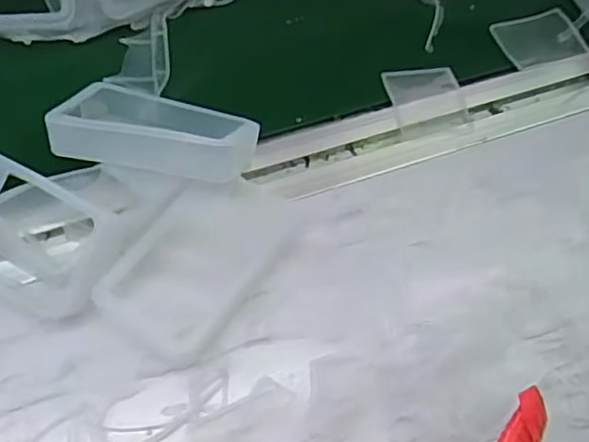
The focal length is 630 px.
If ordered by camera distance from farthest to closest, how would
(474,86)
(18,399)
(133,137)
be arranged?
(474,86), (133,137), (18,399)

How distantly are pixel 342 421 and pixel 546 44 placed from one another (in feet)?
0.941

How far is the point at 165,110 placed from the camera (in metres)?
0.357

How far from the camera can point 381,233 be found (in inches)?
12.99

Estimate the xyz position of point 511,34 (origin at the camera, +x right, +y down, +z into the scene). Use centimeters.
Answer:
(14.3, -12.2, 41.9)

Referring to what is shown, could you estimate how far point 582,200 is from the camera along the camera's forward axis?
355 millimetres

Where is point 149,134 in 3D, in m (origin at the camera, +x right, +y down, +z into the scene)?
(-0.071, -0.043, 0.315)

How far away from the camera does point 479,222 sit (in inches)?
13.19

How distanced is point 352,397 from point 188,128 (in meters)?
0.169

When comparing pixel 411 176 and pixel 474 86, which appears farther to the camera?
pixel 474 86

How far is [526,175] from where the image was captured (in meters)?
0.358

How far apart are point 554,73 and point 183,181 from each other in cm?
25.2

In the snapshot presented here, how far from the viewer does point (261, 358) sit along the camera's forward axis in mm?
294

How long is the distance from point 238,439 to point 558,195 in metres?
0.220

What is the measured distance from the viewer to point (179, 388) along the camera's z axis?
28.5 centimetres

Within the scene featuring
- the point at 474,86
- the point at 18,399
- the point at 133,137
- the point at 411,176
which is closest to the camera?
the point at 18,399

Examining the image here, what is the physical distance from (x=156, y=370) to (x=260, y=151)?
0.443 ft

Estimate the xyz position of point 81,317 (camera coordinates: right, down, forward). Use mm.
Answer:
(-98, 44, 292)

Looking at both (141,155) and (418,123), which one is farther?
(418,123)

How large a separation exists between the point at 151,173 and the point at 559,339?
0.716 feet

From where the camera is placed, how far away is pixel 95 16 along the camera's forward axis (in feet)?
1.242

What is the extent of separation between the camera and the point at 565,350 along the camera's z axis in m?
0.309

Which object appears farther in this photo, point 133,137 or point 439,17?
point 439,17
